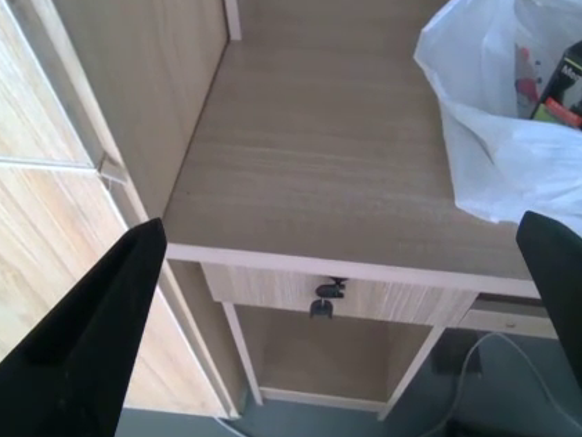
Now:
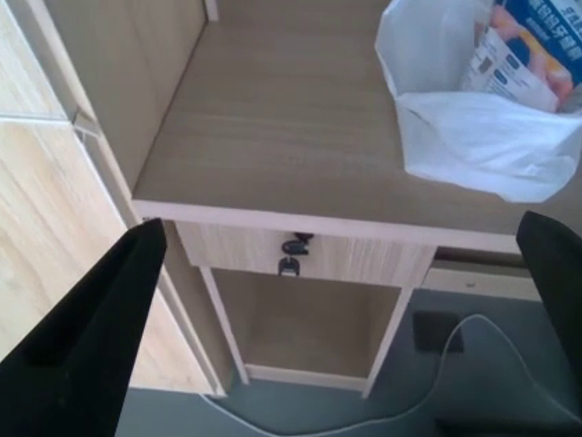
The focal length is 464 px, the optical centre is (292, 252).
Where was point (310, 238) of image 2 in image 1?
[345, 282]
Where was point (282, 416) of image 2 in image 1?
out of view
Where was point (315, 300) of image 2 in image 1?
[332, 320]
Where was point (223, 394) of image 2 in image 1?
[236, 416]
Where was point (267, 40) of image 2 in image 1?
[293, 62]
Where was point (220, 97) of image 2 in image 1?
[247, 126]
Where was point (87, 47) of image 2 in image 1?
[115, 89]
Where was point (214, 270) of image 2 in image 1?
[238, 306]
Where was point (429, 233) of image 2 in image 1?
[475, 279]
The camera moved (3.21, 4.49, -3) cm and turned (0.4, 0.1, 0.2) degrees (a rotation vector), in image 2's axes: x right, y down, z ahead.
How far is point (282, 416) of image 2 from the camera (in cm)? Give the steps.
In image 1: out of view, so can't triangulate
Depth: about 98.7 cm
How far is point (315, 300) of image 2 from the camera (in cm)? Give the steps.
In image 1: (332, 320)
Lens distortion: small
With the camera's turn undone = (332, 320) rotated by (-0.4, -0.1, -0.2) degrees = (331, 323)
Parallax in y = 323 - 300 = 23 px
Pixels from centre = 323 - 252 = 71 px
Depth = (focal length * move down - pixels from centre * move ahead) / parallax = (464 * 4.49 - 71 * (-3)) / 23 = (2083.36 - (-213)) / 23 = 2296.36 / 23 = 99.8 cm
